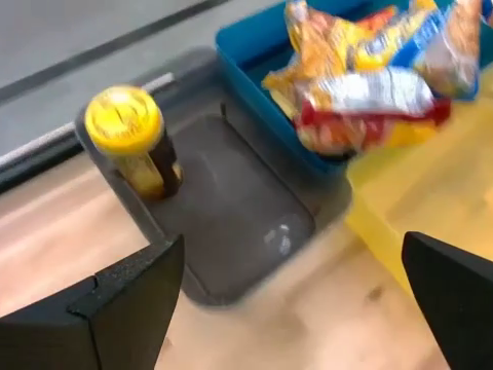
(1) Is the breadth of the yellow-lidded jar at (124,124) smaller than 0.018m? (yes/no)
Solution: No.
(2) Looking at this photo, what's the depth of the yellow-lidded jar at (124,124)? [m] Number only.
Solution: 0.221
